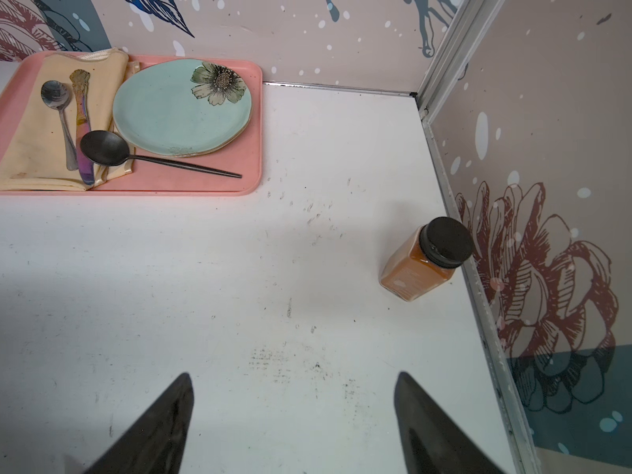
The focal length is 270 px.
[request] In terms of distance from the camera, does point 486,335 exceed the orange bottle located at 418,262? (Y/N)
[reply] Y
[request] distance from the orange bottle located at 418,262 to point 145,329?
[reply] The distance is about 283 millimeters.
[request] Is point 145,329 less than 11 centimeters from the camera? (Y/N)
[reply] N
